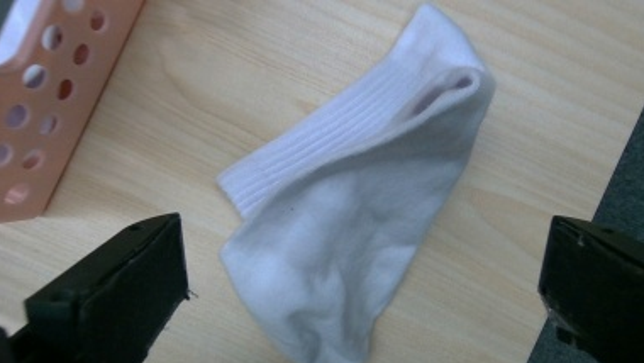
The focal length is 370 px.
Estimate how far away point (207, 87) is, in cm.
16.4
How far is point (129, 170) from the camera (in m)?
0.165
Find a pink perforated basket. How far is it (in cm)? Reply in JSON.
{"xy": [36, 95], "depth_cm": 12.9}
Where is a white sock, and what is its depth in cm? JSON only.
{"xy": [338, 192], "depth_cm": 13.3}
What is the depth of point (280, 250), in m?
0.134
